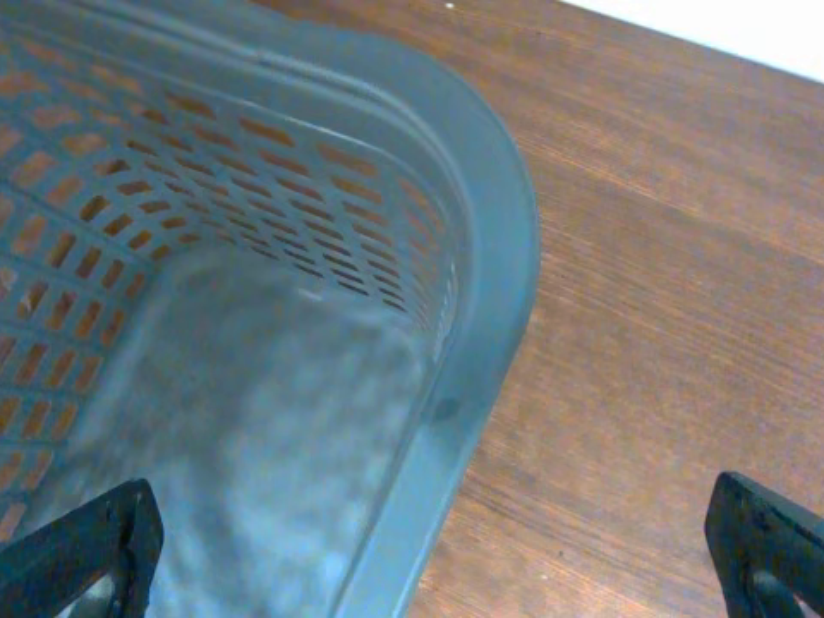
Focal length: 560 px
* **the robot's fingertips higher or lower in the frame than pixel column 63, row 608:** higher
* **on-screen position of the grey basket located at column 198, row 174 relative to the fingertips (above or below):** above
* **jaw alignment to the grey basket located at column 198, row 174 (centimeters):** left by 12.8; up by 0.7
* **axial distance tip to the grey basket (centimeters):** 23.0
